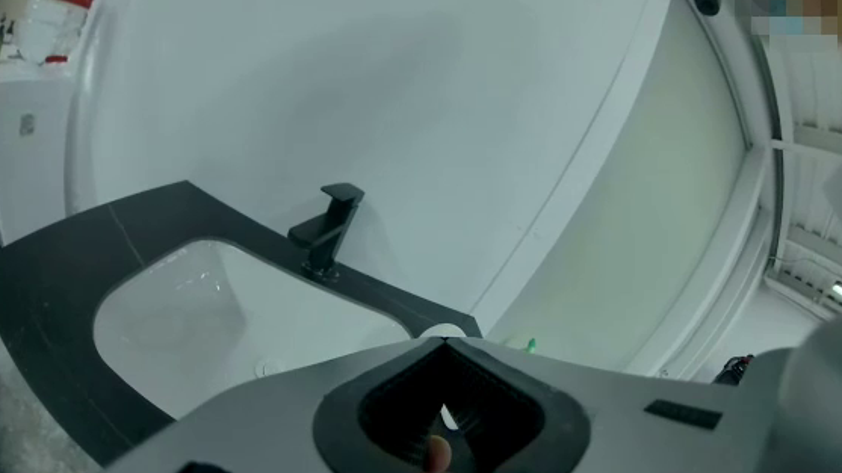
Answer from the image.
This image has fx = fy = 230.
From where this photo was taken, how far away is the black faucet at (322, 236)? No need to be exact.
The camera's distance to the black faucet at (322, 236) comes out to 31 centimeters.
